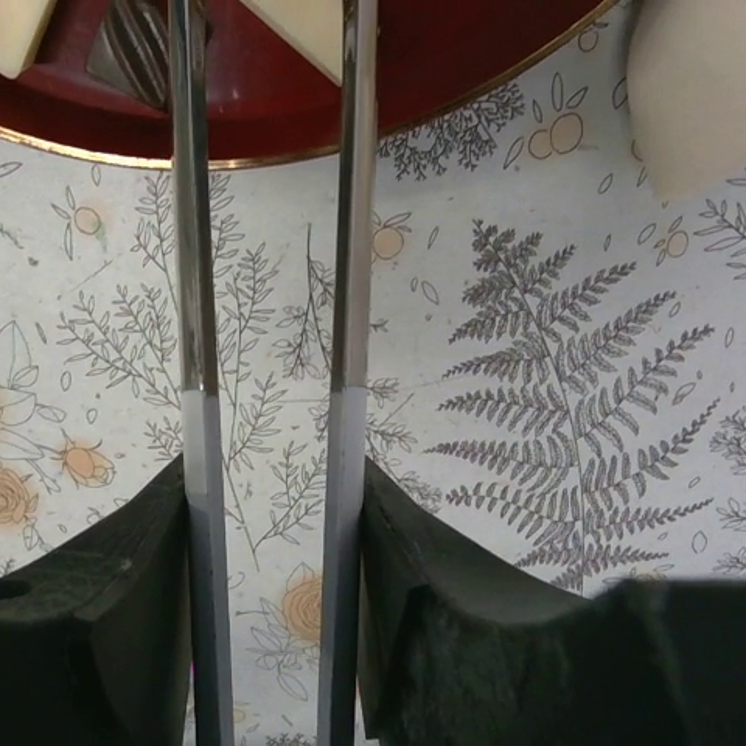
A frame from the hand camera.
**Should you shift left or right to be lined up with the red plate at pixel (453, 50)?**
right

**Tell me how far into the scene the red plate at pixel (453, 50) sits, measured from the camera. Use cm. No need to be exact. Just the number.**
18

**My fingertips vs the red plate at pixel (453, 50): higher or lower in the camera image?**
lower

